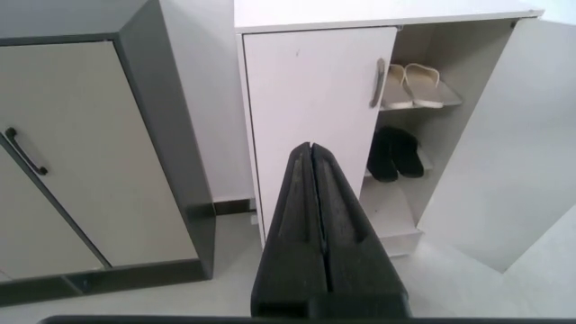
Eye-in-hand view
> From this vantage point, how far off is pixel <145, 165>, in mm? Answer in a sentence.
Measured from the camera, pixel <145, 165> is 547 mm away.
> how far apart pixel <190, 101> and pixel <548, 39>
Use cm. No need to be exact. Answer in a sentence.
A string stretched from pixel <190, 101> to pixel <548, 39> would measure 73 cm.
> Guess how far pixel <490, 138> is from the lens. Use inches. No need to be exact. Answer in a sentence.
Pixel <490, 138> appears at a camera distance of 23 in.
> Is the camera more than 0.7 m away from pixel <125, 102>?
Nope.
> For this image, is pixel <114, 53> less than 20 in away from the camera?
Yep.
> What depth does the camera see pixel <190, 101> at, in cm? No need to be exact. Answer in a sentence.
Relative to the camera, pixel <190, 101> sits at a depth of 75 cm.
